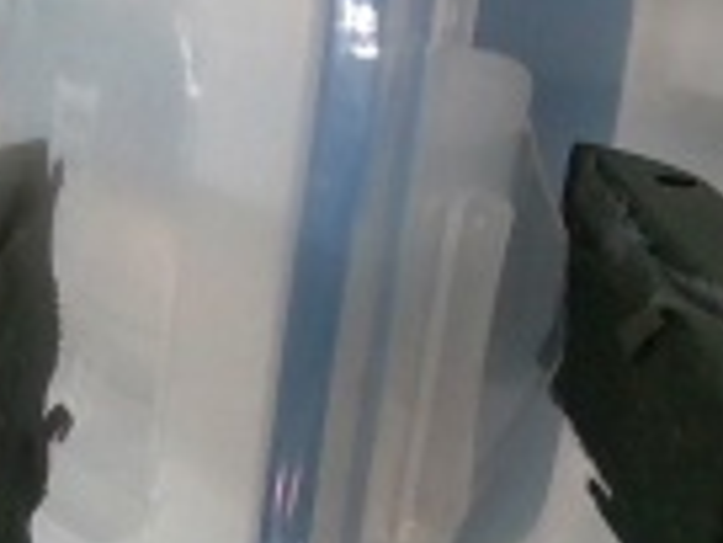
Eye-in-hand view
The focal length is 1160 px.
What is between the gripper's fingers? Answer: A translucent plastic item with a blue strip is between the fingers.
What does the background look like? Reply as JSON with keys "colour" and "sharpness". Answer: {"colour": "whitish", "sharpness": "blurry"}
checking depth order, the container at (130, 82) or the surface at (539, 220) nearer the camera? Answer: container at (130, 82)
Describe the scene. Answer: This is a blurry close-up of something made of translucent, shiny plastic, with a blue strip running from top to bottom. Dark gripper fingers with ragged-looking edges show at the left and right sides.
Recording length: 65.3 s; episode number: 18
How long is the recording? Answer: The recording is 65.3 s long.
